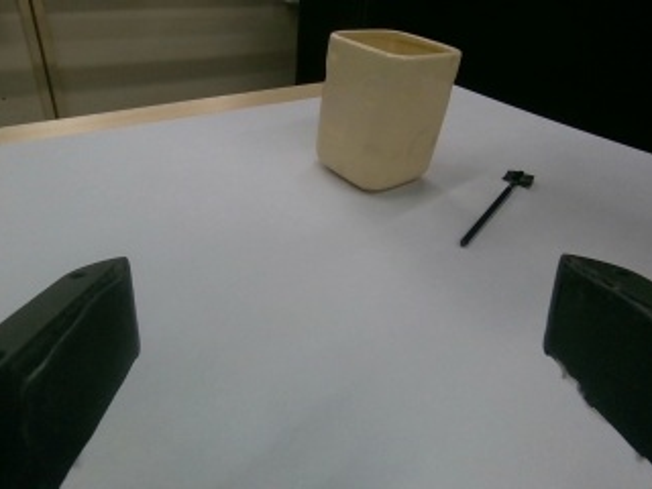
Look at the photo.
How far away does the cup sit from the point where this was shot in metres? Reply in plain English. The scene depth at the cup is 0.305 metres.
How wide do my fingers need to spread to hold the cup in metres? Reply in plain English. The breadth of the cup is about 0.098 metres.
